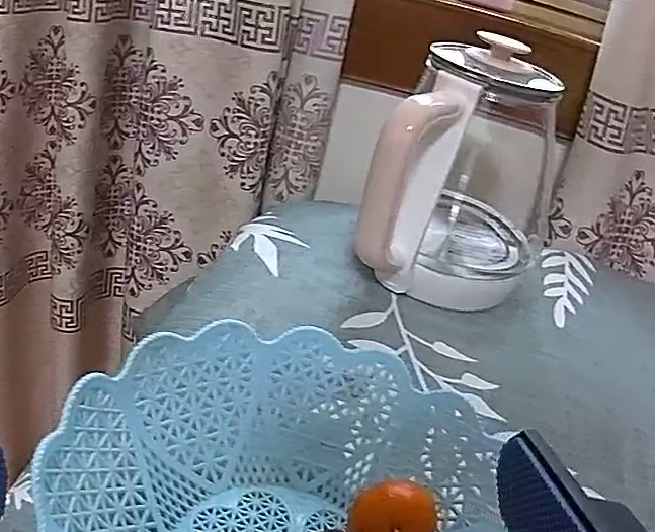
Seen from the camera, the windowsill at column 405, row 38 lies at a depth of 65 centimetres.
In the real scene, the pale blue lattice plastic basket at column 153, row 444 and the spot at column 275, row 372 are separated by 7 centimetres, point to point.
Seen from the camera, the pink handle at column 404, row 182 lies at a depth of 41 centimetres.
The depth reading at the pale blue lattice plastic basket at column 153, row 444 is 26 centimetres.
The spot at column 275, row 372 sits 30 centimetres from the camera.
